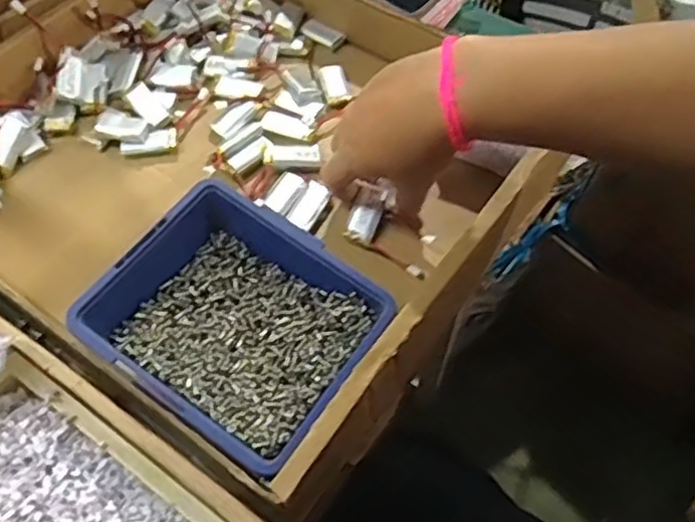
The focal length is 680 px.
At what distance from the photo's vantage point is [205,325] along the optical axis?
0.40m

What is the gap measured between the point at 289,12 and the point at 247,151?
0.16 m

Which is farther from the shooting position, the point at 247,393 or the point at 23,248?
the point at 23,248

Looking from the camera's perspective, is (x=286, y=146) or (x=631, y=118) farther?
(x=286, y=146)

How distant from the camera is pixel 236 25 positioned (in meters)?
0.55

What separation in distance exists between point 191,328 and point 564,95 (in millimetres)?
238

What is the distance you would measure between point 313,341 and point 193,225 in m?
0.10

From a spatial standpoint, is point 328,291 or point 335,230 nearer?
point 328,291

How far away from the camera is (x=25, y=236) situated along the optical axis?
1.527ft

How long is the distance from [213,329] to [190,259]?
0.05m

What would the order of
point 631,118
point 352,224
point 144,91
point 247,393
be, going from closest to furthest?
point 631,118 → point 247,393 → point 352,224 → point 144,91

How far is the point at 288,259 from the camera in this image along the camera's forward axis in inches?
16.01

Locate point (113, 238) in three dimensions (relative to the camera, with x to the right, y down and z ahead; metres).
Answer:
(-0.157, -0.015, 0.455)

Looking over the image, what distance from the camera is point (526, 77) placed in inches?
13.38

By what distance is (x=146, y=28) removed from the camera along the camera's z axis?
1.832 ft

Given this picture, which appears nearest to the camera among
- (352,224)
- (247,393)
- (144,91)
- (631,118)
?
(631,118)

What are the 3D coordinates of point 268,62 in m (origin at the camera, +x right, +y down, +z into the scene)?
(-0.064, -0.161, 0.551)

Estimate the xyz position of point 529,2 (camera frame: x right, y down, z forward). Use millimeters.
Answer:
(368, -521, 1374)

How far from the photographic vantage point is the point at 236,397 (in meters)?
0.36

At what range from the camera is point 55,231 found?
1.529 ft

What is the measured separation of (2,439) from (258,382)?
13.8cm

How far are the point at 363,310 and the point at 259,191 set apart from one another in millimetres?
129

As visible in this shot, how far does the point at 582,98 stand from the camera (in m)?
0.33
